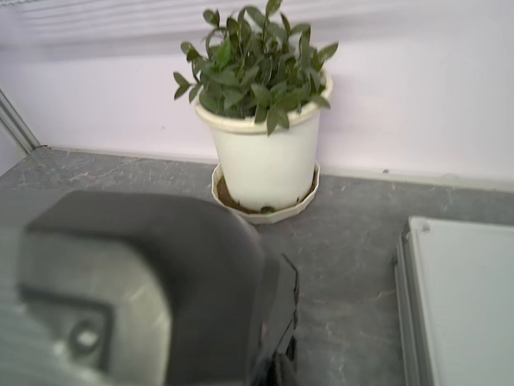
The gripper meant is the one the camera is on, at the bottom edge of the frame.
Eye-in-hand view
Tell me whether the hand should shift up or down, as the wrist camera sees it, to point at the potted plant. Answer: Up
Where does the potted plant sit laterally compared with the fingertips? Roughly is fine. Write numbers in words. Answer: Right by eighteen millimetres
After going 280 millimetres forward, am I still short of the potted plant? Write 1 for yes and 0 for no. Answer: 0
